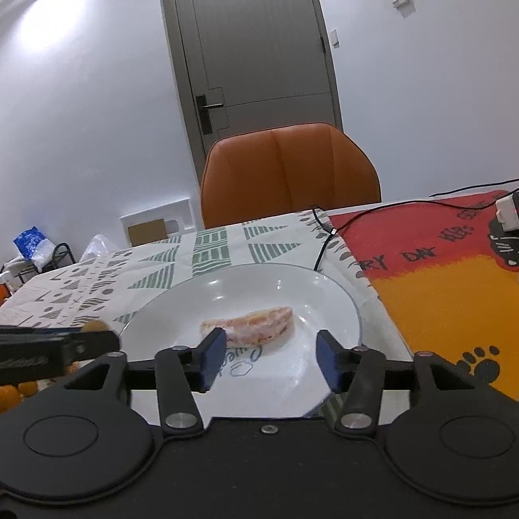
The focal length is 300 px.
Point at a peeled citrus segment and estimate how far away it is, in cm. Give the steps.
Location: (251, 328)
Endpoints: (245, 314), (251, 347)
Size in the image = √((251 − 245)² + (347 − 314)²) = 34 px
Physical size ≈ 3.0 cm
Distance = focal length × physical size ÷ size in the image = 300 × 3.0 ÷ 34 = 26.5 cm
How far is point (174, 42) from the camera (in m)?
1.269
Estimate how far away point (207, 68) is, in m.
1.373
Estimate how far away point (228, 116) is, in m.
1.512
